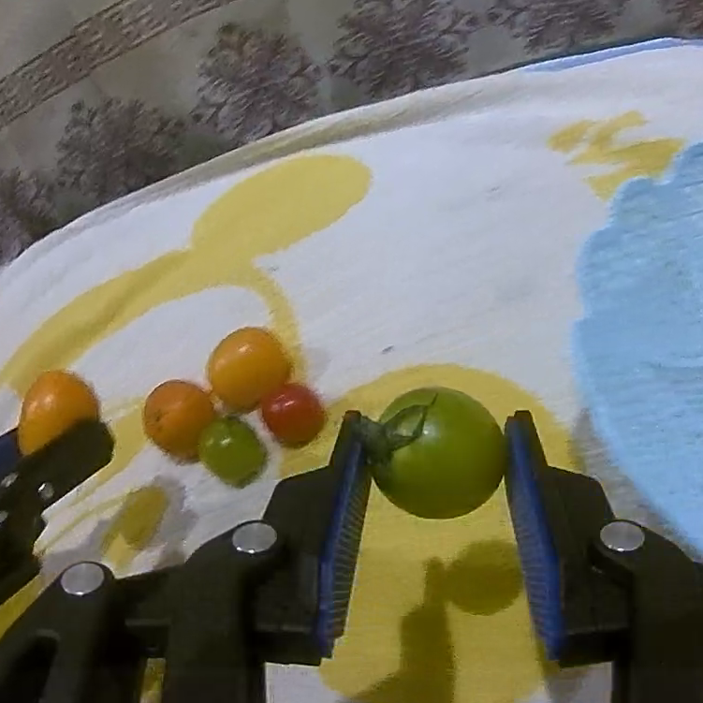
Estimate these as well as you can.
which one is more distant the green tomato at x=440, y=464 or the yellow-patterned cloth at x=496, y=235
I'd go with the yellow-patterned cloth.
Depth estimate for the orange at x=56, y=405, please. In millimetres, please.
Roughly 173 millimetres from the viewpoint.
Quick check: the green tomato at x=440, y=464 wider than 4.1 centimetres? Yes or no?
No
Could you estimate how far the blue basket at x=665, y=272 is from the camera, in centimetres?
21.2 centimetres.
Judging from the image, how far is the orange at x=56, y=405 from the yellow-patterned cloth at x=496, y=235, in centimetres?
Around 23.1 centimetres, point to point.
